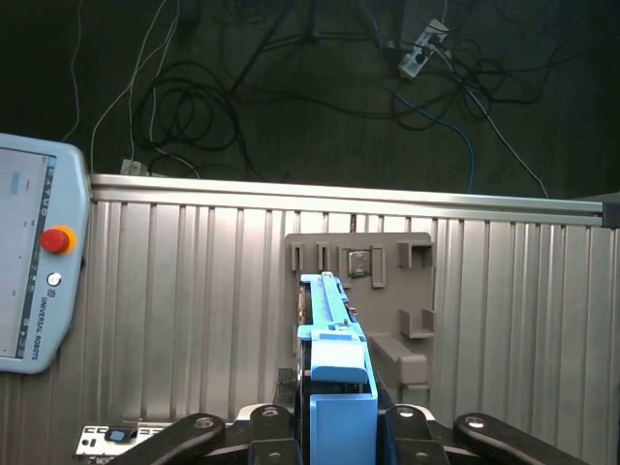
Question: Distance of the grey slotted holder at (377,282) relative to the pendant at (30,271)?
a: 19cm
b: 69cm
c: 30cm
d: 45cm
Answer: d: 45cm

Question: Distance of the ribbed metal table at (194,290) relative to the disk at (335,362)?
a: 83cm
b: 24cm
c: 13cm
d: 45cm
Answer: d: 45cm

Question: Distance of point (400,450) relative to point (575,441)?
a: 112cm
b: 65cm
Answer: b: 65cm

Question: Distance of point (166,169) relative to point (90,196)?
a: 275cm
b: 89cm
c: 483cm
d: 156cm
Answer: b: 89cm

